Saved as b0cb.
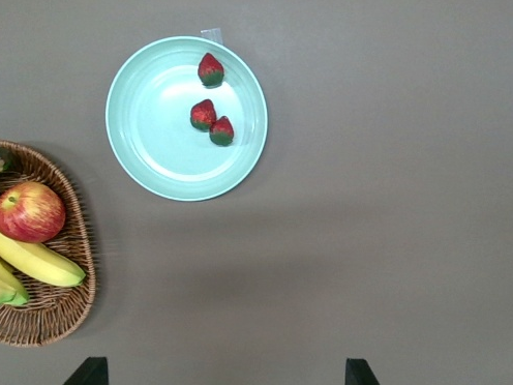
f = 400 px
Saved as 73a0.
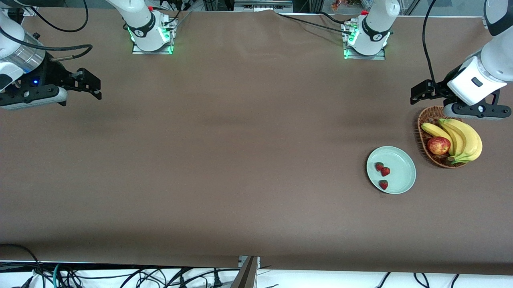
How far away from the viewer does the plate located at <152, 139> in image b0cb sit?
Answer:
514 millimetres
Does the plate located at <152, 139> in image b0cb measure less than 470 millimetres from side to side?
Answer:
Yes
